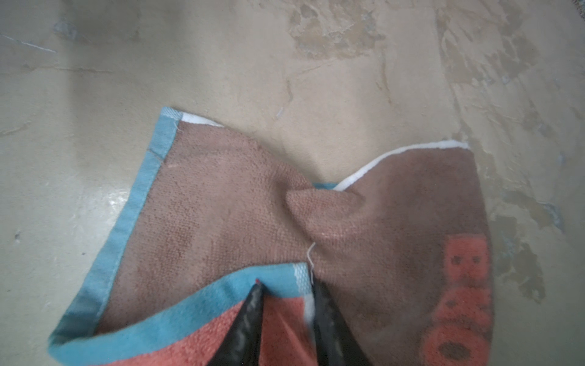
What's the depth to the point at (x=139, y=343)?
86 millimetres
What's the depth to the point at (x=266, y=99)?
153 millimetres
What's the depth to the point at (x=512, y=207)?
159 millimetres
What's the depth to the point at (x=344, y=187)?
137 millimetres
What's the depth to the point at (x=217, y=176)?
118 millimetres
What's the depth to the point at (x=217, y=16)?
162 millimetres
